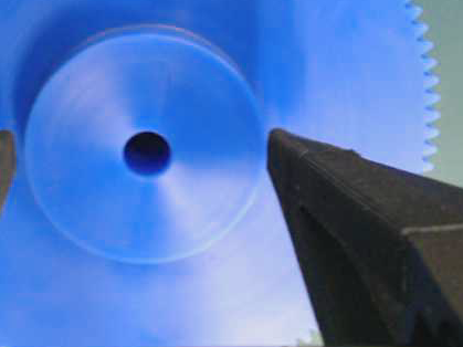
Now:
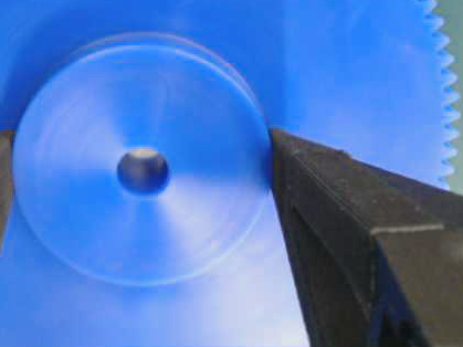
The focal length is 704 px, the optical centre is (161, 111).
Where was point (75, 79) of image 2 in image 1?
moved
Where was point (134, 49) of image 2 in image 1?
moved
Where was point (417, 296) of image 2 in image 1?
on the gripper
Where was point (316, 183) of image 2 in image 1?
on the gripper
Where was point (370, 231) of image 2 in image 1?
on the gripper
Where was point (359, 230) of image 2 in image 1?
on the gripper
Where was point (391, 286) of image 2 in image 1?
on the gripper
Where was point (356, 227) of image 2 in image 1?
on the gripper
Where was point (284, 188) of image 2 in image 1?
on the gripper
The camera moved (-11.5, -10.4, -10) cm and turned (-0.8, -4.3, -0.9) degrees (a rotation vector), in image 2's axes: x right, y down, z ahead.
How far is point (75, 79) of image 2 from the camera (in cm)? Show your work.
Same point in image 1: it moved, so can't triangulate
Depth: about 15.5 cm
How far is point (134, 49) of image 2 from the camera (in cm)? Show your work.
Same point in image 1: it moved, so can't triangulate
Depth: about 15.4 cm
